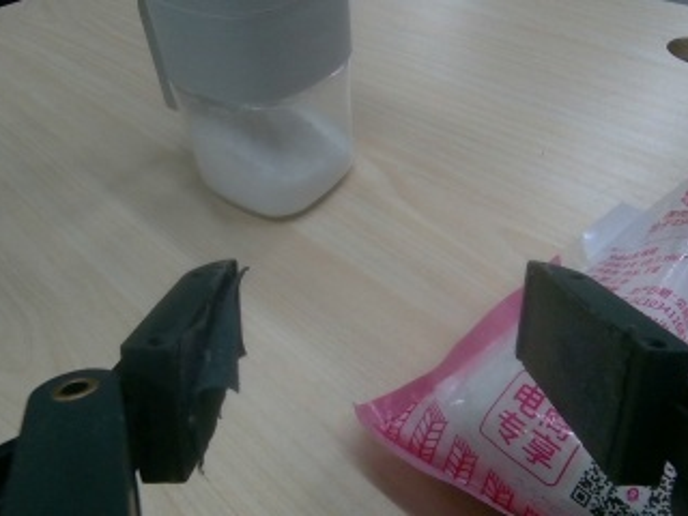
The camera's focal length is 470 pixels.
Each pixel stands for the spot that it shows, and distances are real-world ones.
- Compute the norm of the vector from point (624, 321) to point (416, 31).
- Just about 373mm.
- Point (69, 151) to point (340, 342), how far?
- Just about 220mm.
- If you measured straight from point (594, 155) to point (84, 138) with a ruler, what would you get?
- I get 313mm.
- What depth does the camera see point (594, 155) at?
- 270mm, roughly.
